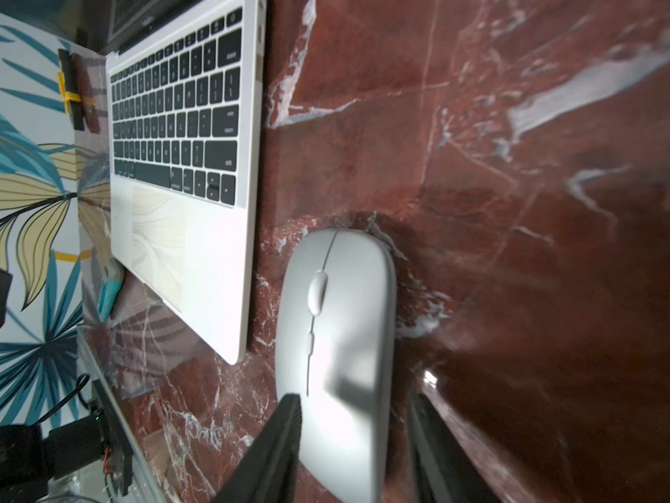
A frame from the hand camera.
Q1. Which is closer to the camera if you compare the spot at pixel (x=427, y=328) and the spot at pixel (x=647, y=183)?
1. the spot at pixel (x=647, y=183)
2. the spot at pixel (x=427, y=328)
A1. 1

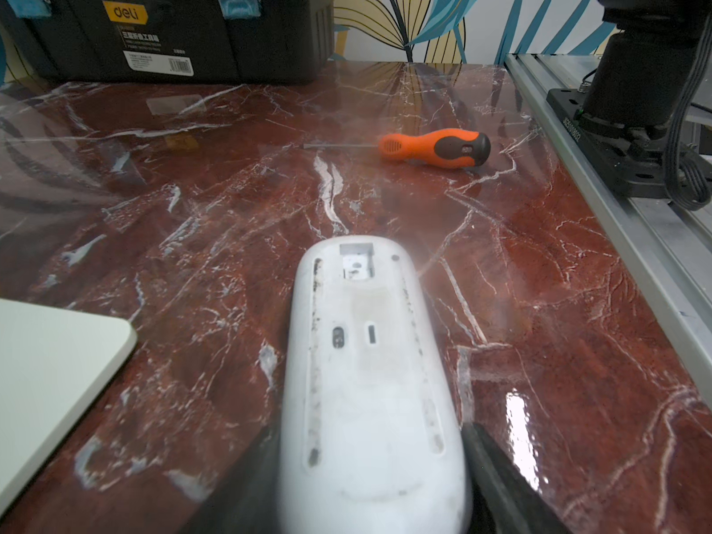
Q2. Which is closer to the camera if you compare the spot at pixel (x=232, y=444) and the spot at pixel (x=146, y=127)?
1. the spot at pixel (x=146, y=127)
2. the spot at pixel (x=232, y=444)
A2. 2

